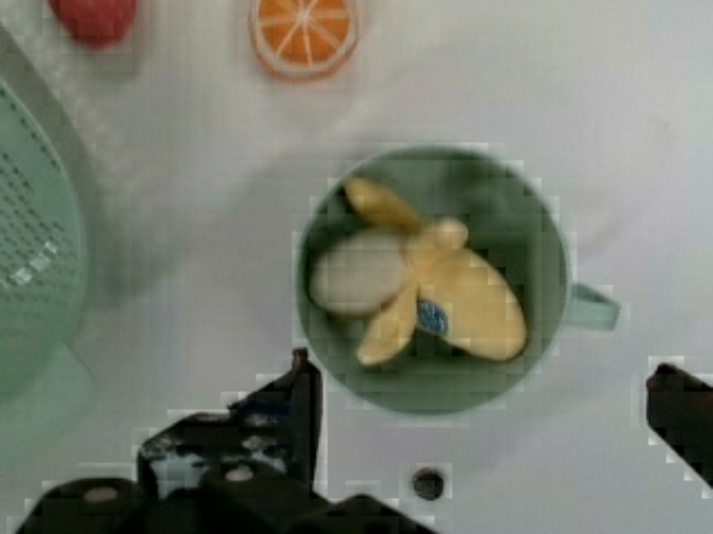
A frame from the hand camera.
<question>Not the pixel distance, the real one: how far is the spot at pixel (709, 412) from the white desk at (687, 134)?</question>
<answer>27.0 cm.</answer>
<question>Which is further into the scene, the orange slice at (301, 34) or the spot at pixel (206, 475)?</question>
<answer>The orange slice at (301, 34).</answer>
<question>How far do you reckon the orange slice at (301, 34) is from the spot at pixel (453, 96)?</question>
<answer>8.8 cm.</answer>
<question>distance from camera to the white desk at (687, 134)?</question>
<answer>37.1 cm.</answer>
<question>From the camera's point of view, is the spot at pixel (591, 119) more than 20 cm away?</question>
<answer>Yes.</answer>
<question>Range to the spot at pixel (535, 172)?</question>
<answer>37.0 cm.</answer>
<question>Need the farther of the spot at pixel (709, 412) and the spot at pixel (406, 36) from the camera.</question>
<answer>The spot at pixel (406, 36).</answer>
<question>Give the depth of the spot at pixel (547, 43) relative to the camera.</question>
<answer>37.4 cm.</answer>
